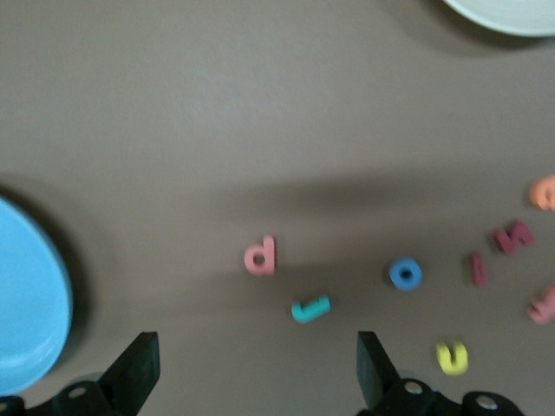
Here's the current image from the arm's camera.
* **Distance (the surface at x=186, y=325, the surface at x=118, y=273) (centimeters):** 7.6
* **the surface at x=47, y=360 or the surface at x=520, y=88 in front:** surface at x=520, y=88
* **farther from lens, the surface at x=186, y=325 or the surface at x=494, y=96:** surface at x=186, y=325
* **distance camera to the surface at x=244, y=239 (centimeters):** 28.5
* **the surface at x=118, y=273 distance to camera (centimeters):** 29.5
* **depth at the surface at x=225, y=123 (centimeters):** 26.5
